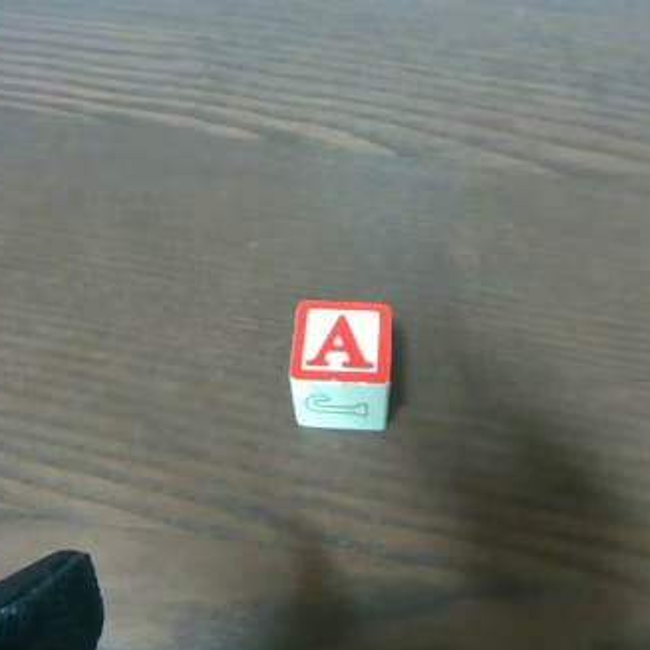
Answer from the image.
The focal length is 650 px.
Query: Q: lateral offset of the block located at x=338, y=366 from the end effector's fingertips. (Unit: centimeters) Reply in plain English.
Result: The left-right offset of the block located at x=338, y=366 with respect to the end effector is 1.5 cm to the left.
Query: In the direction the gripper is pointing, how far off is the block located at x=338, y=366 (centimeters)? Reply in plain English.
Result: Depth-wise, along the approach, the block located at x=338, y=366 lies in front of the fingers by 10.2 cm.
